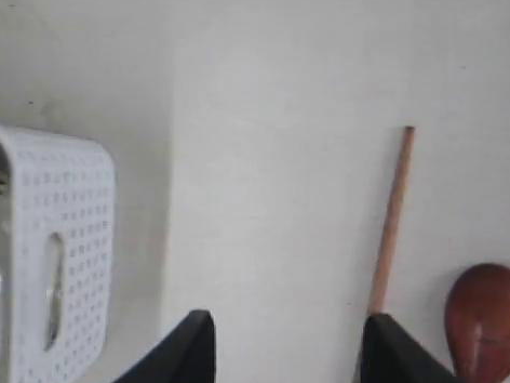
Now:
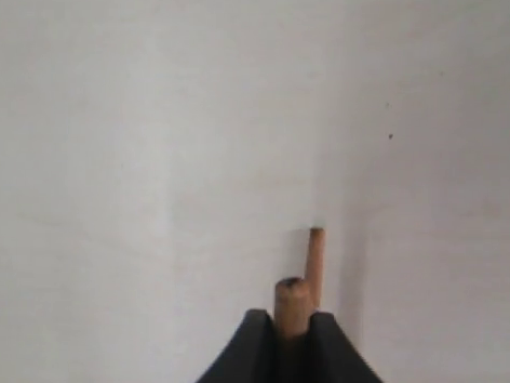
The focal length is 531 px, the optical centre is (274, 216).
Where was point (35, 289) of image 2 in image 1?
[223, 150]
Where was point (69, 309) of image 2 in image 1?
[243, 166]
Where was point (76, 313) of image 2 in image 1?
[247, 169]
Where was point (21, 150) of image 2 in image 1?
[233, 55]
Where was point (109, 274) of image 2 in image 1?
[274, 145]
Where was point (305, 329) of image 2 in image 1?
on the gripper
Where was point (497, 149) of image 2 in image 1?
out of view
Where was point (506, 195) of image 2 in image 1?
out of view
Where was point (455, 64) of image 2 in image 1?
out of view
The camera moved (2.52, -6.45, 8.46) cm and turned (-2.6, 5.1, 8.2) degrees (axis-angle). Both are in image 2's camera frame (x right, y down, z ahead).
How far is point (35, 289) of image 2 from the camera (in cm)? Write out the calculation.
Same point in image 1: (223, 150)
Lens distortion: small
Corrected for the turn = (223, 150) rotated by (2.6, -5.1, -8.2) degrees = (164, 136)
Shift in y = 136 − 289 = -153 px
Pixels from centre = 136 − 216 = -80 px
Depth = (focal length × move down − pixels from centre × move ahead) / shift = (531 × (-6.45) − (-80) × 8.46) / (-153) = (-3424.95 − (-676.8)) / (-153) = -2748.15 / (-153) = 18.0 cm
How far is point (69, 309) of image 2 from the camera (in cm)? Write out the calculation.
Same point in image 1: (243, 166)
Lens distortion: small
Corrected for the turn = (243, 166) rotated by (2.6, -5.1, -8.2) degrees = (186, 149)
Shift in y = 149 − 309 = -160 px
Pixels from centre = 149 − 216 = -67 px
Depth = (focal length × move down − pixels from centre × move ahead) / shift = (531 × (-6.45) − (-67) × 8.46) / (-160) = (-3424.95 − (-566.82)) / (-160) = -2858.13 / (-160) = 17.9 cm
